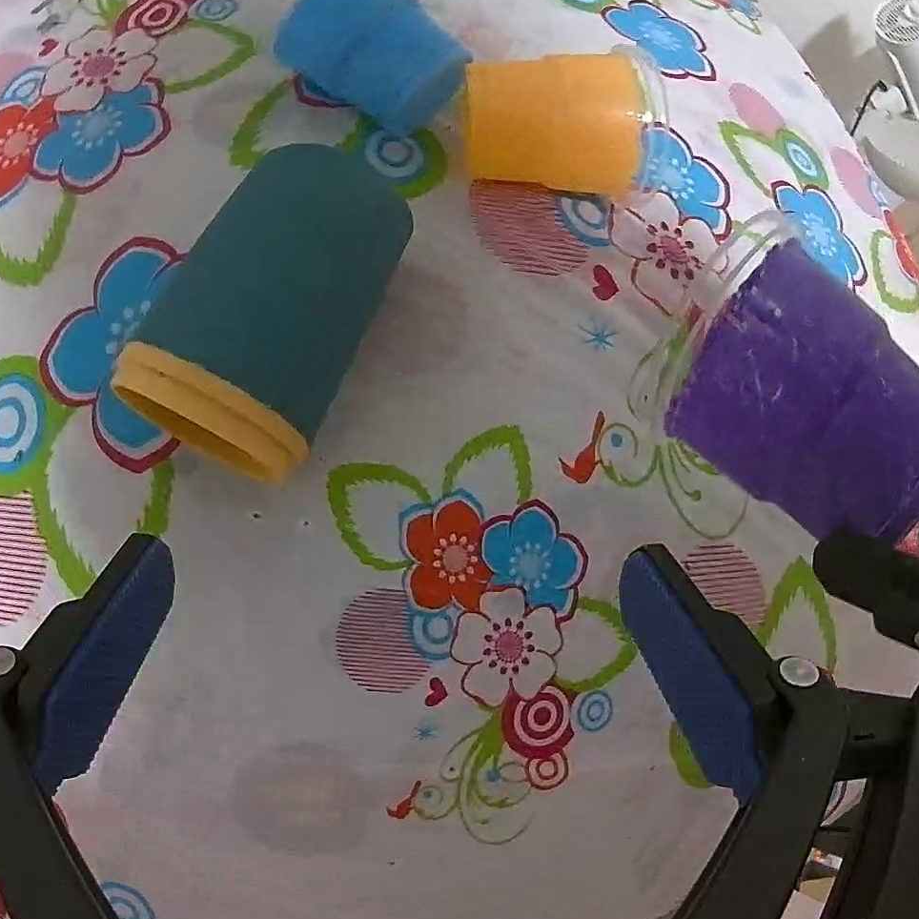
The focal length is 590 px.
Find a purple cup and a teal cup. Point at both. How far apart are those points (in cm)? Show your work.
Purple cup: pixel (817, 389), depth ≈ 10.9 cm
Teal cup: pixel (272, 303), depth ≈ 17.2 cm
Offset across the image ≈ 13.6 cm
Depth offset = 17.2 - 10.9 = 6.3 cm
Distance = sqrt(offset across the image^2 + depth offset^2) = sqrt(13.6^2 + 6.3^2) = 15.0 cm
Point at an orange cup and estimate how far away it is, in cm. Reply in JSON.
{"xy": [554, 123], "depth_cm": 21.6}
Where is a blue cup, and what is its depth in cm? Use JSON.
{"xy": [368, 46], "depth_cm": 22.3}
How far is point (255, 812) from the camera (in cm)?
16.4
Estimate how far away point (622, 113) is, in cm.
20.9
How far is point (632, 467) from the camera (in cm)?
22.4
